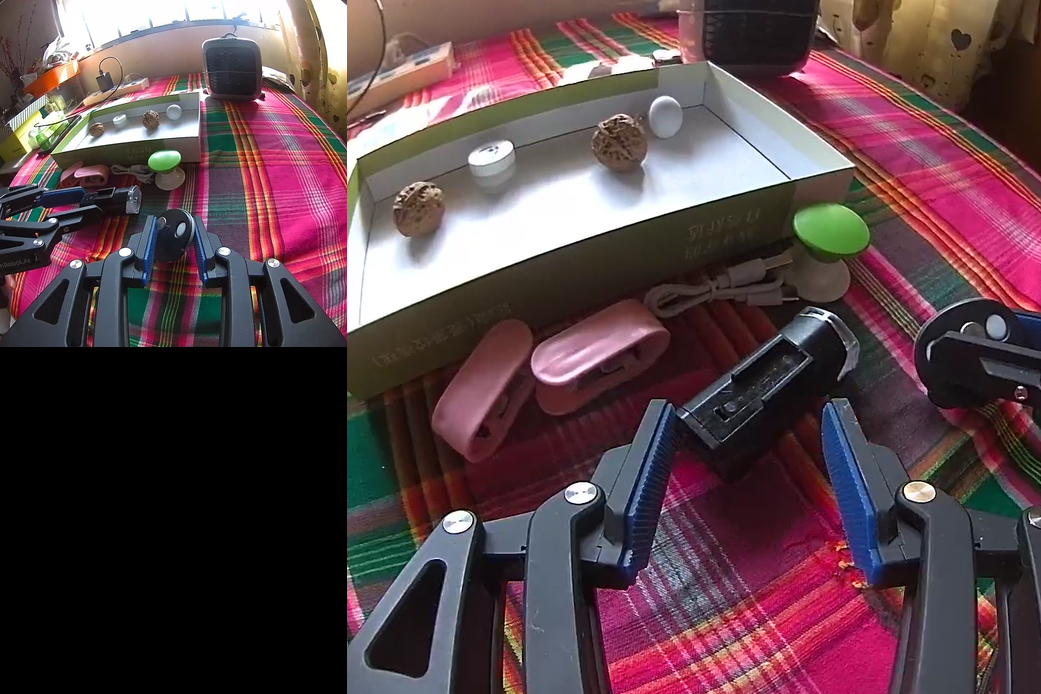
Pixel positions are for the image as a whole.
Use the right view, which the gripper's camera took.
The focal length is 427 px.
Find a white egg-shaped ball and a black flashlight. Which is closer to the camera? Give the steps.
White egg-shaped ball: pixel (665, 116), depth ≈ 23.2 cm
Black flashlight: pixel (770, 385), depth ≈ 12.8 cm
Compare the depths: 12.8 < 23.2
Closer: black flashlight
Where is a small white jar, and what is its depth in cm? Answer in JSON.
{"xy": [492, 165], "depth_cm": 18.6}
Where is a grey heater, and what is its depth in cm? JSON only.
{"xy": [751, 5], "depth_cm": 27.4}
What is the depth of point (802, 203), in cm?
18.5
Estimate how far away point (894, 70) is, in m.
0.789
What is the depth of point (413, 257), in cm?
16.0
